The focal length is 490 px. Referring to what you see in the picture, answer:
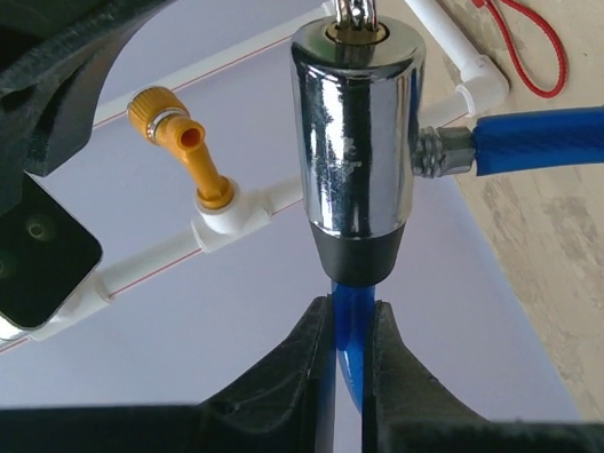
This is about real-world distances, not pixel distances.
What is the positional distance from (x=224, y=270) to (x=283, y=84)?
12.13 inches

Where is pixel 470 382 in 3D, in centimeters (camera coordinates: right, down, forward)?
(26.2, 24.3, 73.2)

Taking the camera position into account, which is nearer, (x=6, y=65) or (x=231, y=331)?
(x=6, y=65)

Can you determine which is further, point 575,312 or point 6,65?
point 575,312

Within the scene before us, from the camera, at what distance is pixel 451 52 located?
48.8cm

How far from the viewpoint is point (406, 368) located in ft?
0.286

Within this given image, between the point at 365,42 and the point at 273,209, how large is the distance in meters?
0.354

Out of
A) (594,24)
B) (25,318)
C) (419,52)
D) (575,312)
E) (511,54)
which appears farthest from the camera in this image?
(575,312)

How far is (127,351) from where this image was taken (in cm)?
75.9

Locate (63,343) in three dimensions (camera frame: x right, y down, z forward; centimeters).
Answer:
(-33.5, 16.8, 76.2)

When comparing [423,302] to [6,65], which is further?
[423,302]

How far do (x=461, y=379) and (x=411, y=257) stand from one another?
0.203 metres

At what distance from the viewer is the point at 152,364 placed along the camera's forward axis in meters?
0.756

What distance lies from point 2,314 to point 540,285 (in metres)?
0.599

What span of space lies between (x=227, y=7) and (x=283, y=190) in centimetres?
51.2

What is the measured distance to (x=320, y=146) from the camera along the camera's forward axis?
0.093 meters

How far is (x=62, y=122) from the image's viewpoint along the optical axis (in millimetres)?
127

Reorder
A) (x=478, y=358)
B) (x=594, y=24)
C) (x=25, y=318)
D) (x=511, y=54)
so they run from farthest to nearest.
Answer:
(x=478, y=358)
(x=511, y=54)
(x=594, y=24)
(x=25, y=318)

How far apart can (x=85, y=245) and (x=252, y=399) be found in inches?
4.66

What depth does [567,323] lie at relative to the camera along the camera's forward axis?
22.69 inches

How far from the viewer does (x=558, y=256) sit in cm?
51.9

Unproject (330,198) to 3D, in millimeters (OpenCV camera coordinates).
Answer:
(6, -6, 101)

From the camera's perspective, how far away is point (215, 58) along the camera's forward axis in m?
0.774
